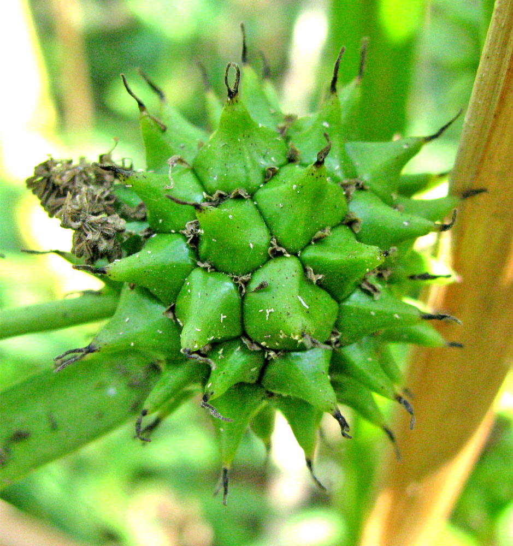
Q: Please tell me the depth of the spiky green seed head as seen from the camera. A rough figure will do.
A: 0.06 m
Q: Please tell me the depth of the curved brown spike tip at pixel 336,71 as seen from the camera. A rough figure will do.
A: 0.06 m
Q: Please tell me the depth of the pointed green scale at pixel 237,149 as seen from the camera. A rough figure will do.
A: 0.06 m
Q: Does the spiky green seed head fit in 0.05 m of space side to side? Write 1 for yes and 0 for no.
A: 1
